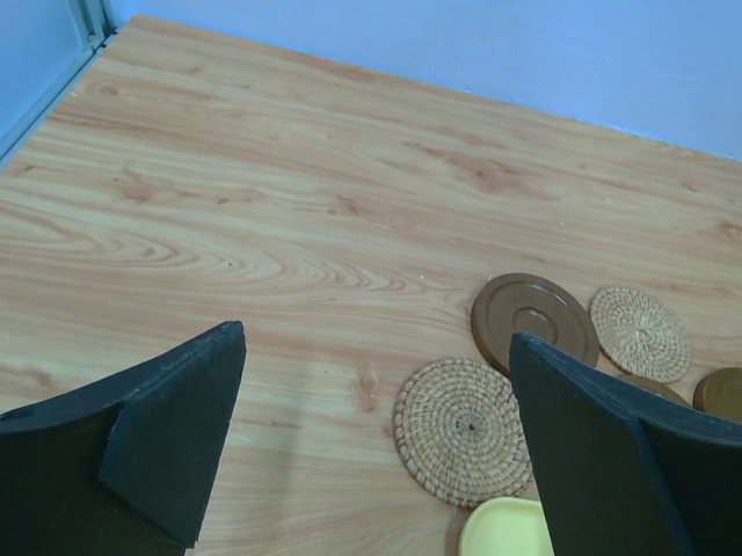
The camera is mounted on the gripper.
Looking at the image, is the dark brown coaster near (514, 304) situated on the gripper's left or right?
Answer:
With the gripper as reference, the dark brown coaster near (514, 304) sits to the right.
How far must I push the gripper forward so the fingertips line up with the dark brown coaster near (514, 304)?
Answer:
The remaining forward travel before the fingers are even with the dark brown coaster near (514, 304) is 16 cm.
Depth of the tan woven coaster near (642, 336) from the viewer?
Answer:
From the lens, the tan woven coaster near (642, 336) is about 40 cm away.
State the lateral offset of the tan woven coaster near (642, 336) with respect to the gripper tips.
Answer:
The horizontal offset in the image from the tool tip to the tan woven coaster near (642, 336) is 24 cm to the right.
